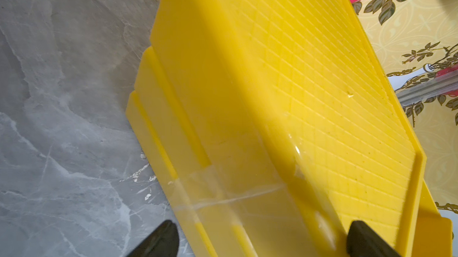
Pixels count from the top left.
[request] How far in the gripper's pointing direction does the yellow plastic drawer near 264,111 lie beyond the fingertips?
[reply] Something like 0.019 m.
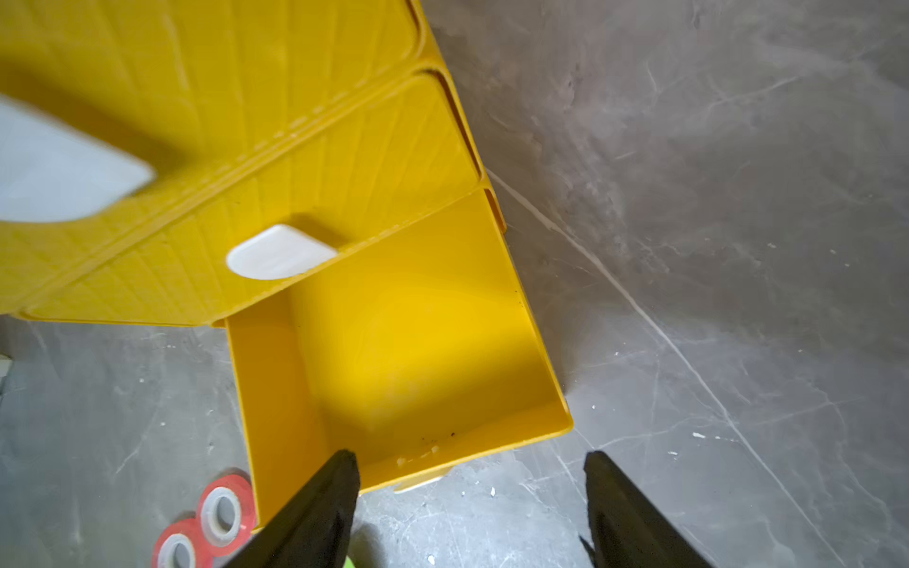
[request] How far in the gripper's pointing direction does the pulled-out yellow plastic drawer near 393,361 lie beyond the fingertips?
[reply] Something like 0.124 m.
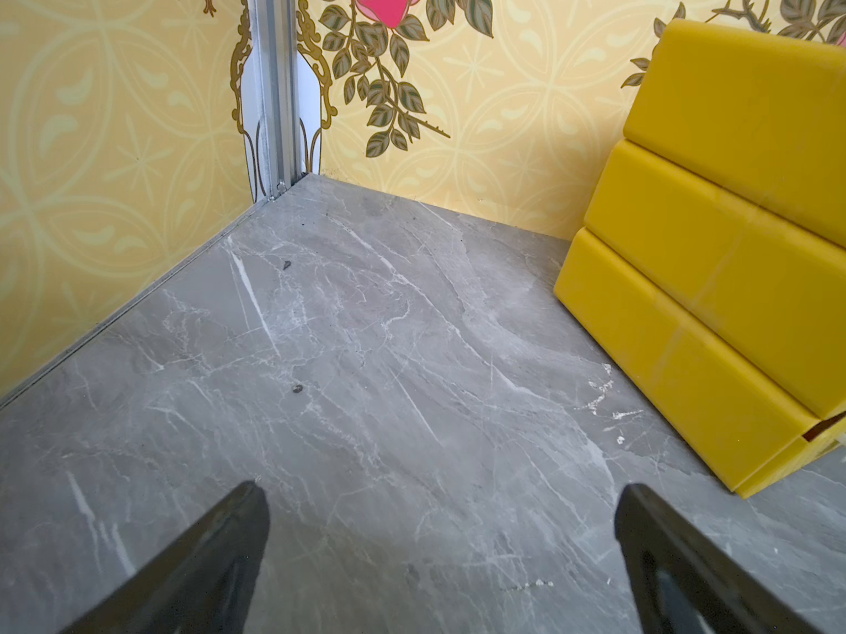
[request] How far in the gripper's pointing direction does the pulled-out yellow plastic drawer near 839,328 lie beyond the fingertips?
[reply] Something like 0.094 m.
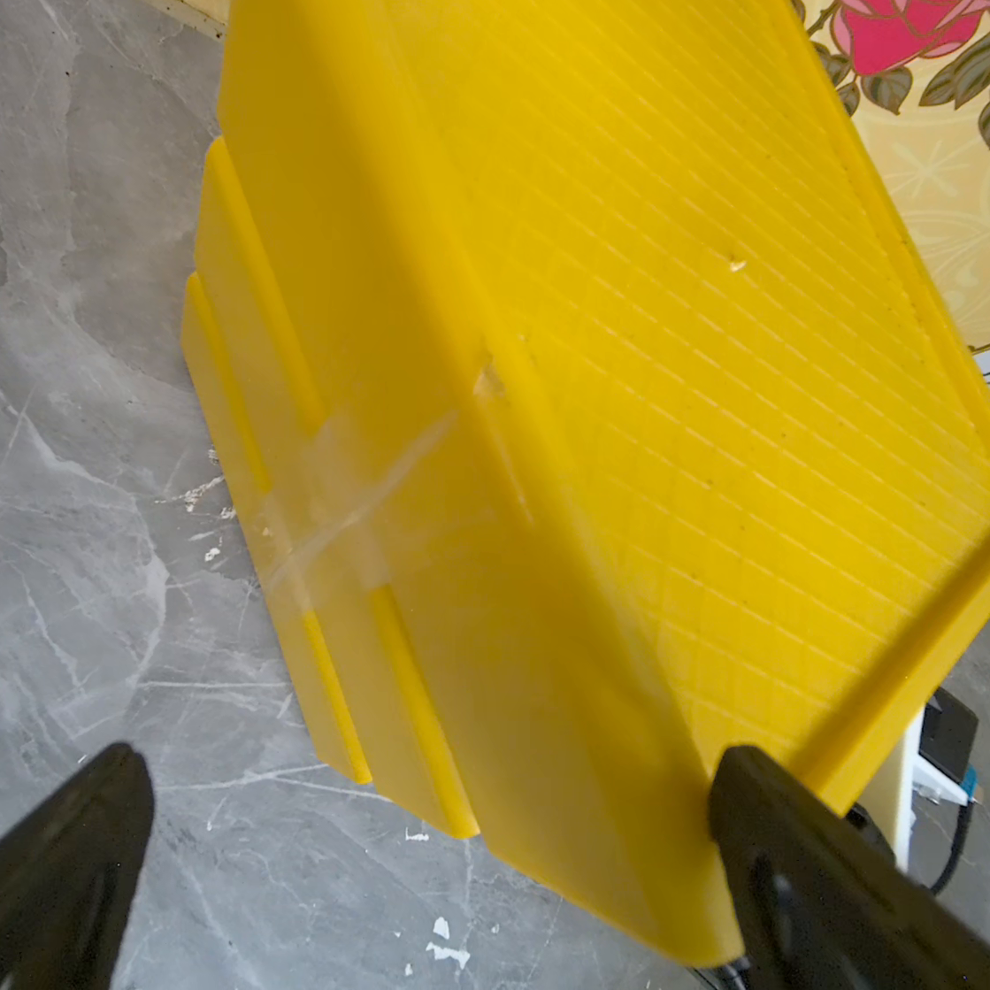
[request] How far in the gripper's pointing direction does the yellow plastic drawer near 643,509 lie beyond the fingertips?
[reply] Something like 0.035 m.
